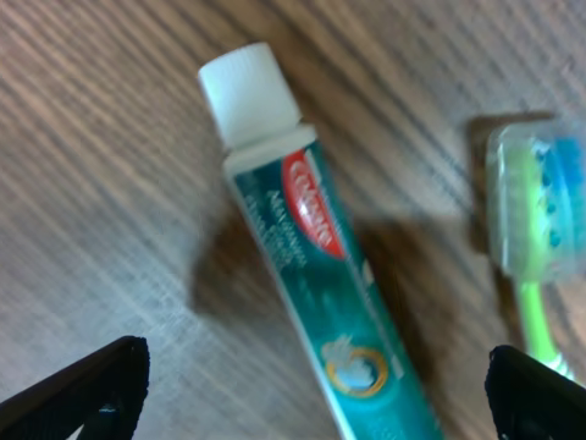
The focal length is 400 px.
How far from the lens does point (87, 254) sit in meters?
0.114

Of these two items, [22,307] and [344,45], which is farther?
[22,307]

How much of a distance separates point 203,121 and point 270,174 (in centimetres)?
3.1

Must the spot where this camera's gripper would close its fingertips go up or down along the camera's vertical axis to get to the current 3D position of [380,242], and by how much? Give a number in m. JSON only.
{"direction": "up", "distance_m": 0.028}

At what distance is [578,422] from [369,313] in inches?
1.68

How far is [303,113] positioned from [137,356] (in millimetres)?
70

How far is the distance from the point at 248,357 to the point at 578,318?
9.4 cm

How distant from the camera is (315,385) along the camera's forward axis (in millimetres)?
117

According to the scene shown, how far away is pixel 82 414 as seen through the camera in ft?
0.240

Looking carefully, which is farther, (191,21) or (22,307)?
(22,307)

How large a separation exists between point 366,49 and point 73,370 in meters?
0.092

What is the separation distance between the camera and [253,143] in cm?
8.3

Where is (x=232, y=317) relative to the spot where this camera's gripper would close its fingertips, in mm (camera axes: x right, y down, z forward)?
(-22, -6, 19)

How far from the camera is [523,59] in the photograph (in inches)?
3.58

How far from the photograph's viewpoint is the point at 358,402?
0.321 feet

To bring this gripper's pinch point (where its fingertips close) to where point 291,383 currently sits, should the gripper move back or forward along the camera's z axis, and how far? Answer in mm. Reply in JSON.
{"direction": "forward", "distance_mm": 23}

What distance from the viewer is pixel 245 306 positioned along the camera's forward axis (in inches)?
4.44

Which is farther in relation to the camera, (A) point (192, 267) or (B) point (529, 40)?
(A) point (192, 267)

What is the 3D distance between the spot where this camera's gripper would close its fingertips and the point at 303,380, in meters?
0.026

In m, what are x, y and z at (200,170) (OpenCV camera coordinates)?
(-0.024, -0.013, 0.105)

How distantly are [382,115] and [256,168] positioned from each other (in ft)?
0.120

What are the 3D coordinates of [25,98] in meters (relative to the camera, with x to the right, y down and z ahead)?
(-0.069, -0.031, 0.105)

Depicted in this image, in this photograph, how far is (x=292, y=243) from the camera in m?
0.085

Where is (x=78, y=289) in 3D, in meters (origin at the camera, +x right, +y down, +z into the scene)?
(-0.061, 0.020, 0.117)

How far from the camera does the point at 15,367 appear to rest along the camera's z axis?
12.6cm
